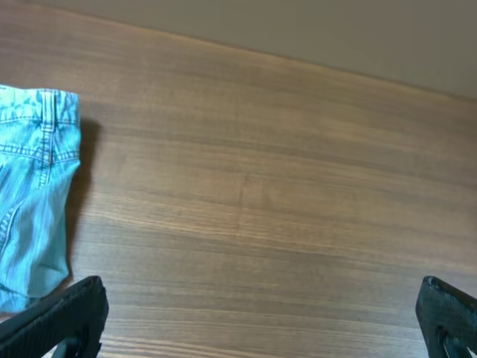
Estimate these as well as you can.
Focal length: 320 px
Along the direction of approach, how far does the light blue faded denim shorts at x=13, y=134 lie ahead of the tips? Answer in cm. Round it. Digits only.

28

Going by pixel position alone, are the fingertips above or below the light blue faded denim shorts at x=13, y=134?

below

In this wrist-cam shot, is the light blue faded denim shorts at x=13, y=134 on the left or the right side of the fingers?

left

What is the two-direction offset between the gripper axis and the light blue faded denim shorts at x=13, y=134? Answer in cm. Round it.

left 29 and down 4

